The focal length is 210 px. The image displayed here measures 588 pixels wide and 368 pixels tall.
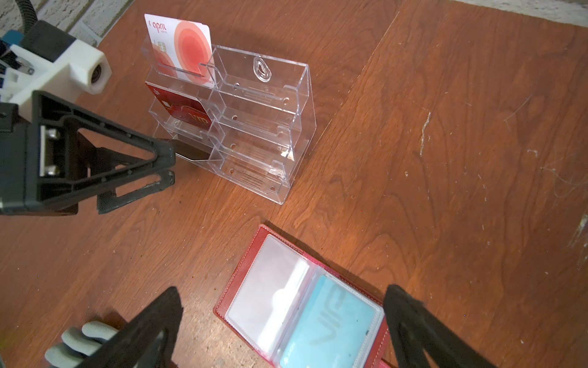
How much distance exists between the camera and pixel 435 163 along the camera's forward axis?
8.78 inches

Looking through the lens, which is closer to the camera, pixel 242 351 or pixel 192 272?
pixel 242 351

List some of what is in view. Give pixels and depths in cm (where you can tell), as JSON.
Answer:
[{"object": "smooth white card", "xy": [181, 44], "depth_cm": 22.1}, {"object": "shiny dark red card", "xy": [181, 106], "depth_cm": 25.7}, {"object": "acrylic stand", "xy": [260, 105]}, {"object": "card holder", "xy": [299, 306], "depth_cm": 20.6}, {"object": "bench", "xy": [413, 95], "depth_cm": 25.0}, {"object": "light blue card", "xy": [331, 328], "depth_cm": 19.2}]

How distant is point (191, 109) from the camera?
0.25 meters

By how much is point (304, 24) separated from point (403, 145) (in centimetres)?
23.2

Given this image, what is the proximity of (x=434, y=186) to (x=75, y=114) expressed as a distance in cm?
31.2

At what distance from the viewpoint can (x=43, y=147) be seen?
0.389 ft

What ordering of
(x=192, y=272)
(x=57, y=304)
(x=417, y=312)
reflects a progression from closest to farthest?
(x=417, y=312) → (x=192, y=272) → (x=57, y=304)

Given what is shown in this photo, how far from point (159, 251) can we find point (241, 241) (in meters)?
0.11

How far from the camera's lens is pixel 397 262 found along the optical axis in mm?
206

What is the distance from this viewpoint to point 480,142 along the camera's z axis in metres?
0.22

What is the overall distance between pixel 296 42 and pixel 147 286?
381 mm

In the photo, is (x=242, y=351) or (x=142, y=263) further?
(x=142, y=263)

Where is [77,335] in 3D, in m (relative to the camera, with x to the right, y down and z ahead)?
(-0.240, 0.173, 0.242)

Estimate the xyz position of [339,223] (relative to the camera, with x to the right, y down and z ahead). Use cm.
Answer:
(6.5, 4.6, 22.9)

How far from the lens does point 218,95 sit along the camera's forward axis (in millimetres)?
222

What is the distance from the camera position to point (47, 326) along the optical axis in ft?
0.92

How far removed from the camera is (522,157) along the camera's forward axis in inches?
8.13
